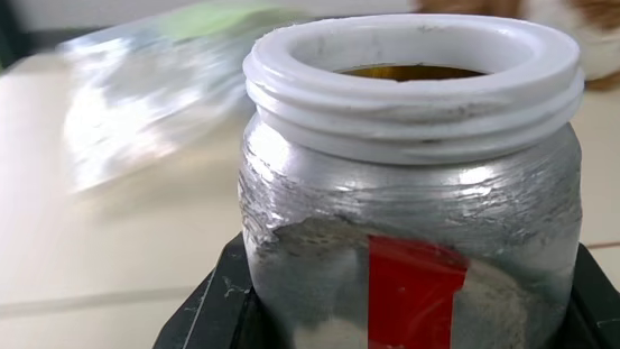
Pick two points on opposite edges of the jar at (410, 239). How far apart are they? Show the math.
Physical span ~ 4.7 cm
Edges: (244, 239), (577, 239)
Span in pixels = 577 - 244 = 333 px
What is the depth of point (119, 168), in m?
0.248
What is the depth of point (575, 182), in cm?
5.8
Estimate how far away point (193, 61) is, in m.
0.281
